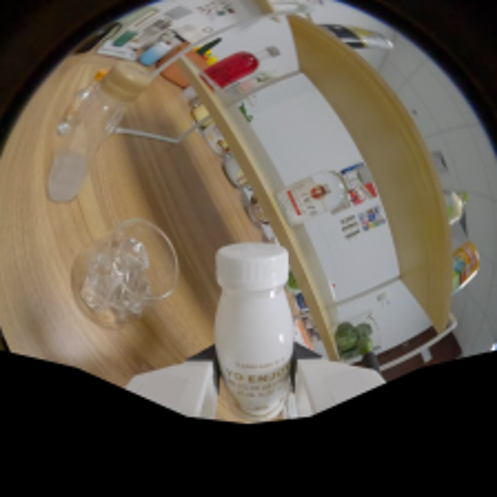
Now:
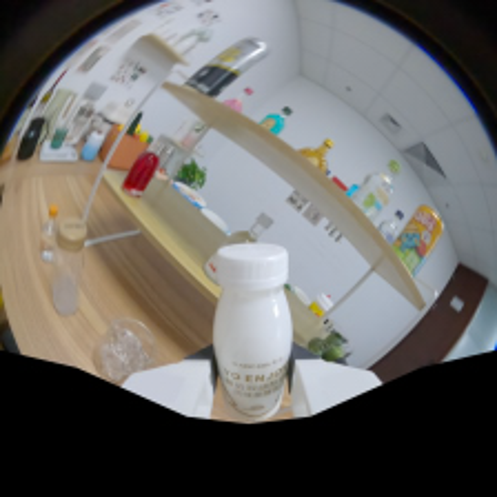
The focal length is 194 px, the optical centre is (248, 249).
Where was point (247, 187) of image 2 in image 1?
[284, 149]
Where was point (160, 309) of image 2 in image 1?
[177, 230]
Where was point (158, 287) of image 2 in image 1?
[181, 204]
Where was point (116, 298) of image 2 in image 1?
[130, 199]
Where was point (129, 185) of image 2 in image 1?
[210, 75]
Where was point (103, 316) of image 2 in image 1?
[105, 215]
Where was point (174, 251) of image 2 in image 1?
[248, 158]
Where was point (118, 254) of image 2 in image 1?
[148, 153]
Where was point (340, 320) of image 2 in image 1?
hidden
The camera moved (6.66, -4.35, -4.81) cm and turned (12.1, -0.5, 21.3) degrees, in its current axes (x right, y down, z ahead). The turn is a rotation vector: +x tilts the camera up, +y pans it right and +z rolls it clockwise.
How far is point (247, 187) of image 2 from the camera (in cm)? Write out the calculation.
Match in image 1: (284, 149)
Lens distortion: too large to triangulate
Estimated depth ~ 199.7 cm
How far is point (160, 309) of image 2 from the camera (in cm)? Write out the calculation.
Match in image 1: (177, 230)
Lens distortion: too large to triangulate
Estimated depth ~ 33.0 cm
